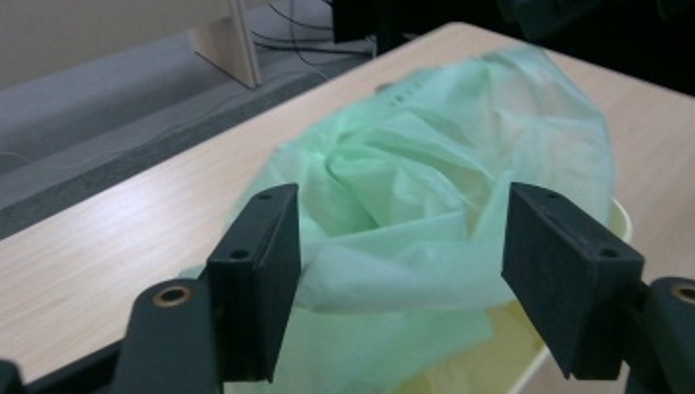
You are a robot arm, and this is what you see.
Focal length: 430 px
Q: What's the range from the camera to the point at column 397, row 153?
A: 22.1 centimeters.
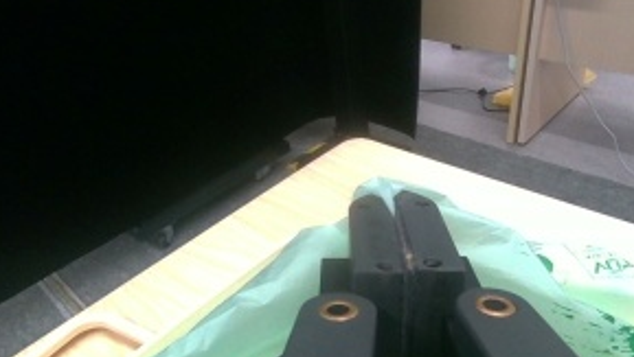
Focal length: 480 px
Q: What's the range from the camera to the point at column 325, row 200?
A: 48.7 centimeters.
